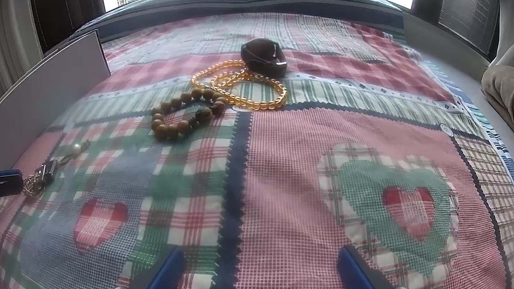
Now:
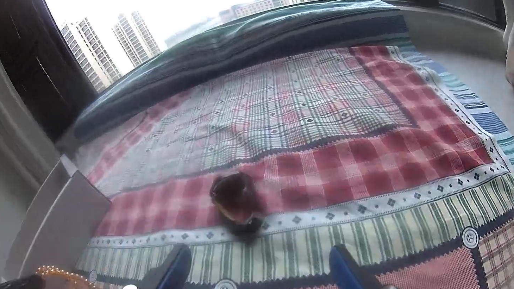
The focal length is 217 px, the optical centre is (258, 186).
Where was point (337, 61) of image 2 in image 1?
[340, 27]
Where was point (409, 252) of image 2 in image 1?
[402, 116]
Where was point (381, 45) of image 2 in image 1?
[378, 30]
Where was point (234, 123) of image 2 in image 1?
[252, 34]
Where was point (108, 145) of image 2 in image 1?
[107, 49]
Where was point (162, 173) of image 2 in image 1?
[176, 53]
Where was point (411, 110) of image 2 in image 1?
[397, 63]
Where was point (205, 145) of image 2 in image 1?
[222, 42]
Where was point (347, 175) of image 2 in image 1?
[348, 70]
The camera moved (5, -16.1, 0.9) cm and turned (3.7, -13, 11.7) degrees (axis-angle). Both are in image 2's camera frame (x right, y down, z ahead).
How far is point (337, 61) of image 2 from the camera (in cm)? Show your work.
In image 1: (340, 27)
Lens distortion: too large to triangulate
Depth by eye ≈ 39.1 cm
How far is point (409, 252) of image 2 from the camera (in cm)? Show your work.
In image 1: (402, 116)
Lens distortion: too large to triangulate
Depth by eye ≈ 15.1 cm
